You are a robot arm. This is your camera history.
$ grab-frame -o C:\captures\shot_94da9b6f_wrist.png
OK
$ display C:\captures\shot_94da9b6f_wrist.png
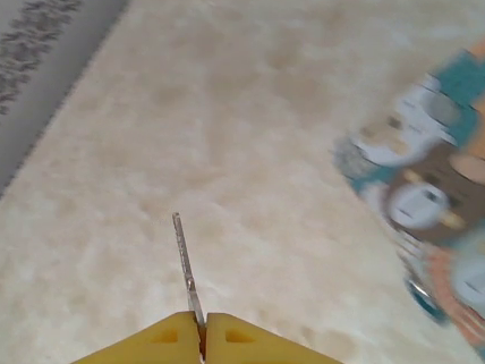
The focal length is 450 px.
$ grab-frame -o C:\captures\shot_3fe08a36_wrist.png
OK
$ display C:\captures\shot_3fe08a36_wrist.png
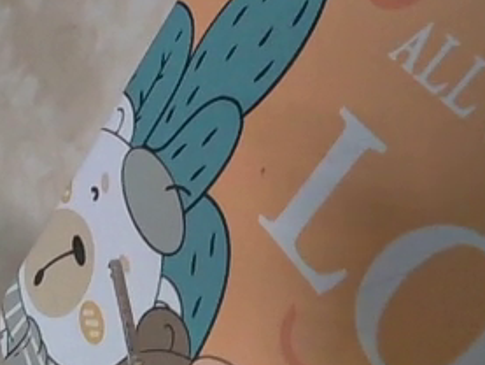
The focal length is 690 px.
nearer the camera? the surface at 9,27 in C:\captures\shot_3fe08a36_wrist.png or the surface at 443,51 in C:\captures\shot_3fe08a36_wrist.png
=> the surface at 443,51 in C:\captures\shot_3fe08a36_wrist.png
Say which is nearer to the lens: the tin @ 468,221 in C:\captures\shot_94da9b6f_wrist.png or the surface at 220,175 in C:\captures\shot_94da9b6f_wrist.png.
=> the tin @ 468,221 in C:\captures\shot_94da9b6f_wrist.png
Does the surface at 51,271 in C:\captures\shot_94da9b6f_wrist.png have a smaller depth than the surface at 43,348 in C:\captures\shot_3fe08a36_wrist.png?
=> no
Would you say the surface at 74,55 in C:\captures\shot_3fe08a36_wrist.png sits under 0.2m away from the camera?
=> no
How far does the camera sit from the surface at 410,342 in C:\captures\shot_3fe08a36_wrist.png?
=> 0.100m
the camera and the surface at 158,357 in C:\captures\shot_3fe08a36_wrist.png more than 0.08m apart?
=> yes
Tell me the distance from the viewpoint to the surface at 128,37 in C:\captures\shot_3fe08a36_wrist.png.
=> 0.255m
